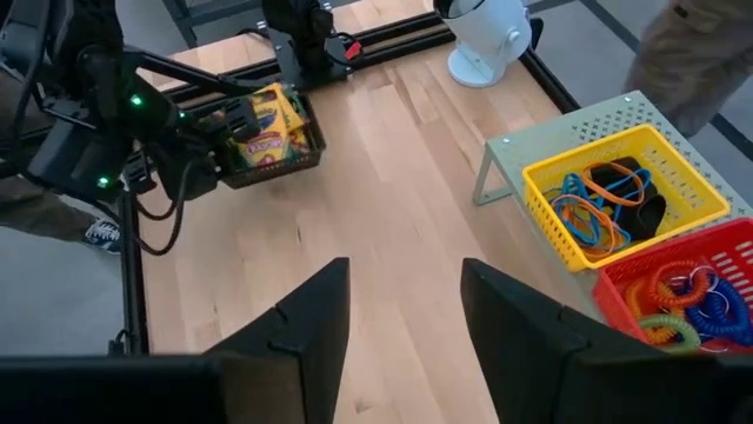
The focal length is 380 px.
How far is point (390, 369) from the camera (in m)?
0.478
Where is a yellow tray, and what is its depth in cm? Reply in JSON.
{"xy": [697, 205], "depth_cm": 37.2}
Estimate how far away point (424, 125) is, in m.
0.654
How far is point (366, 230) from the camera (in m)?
0.569
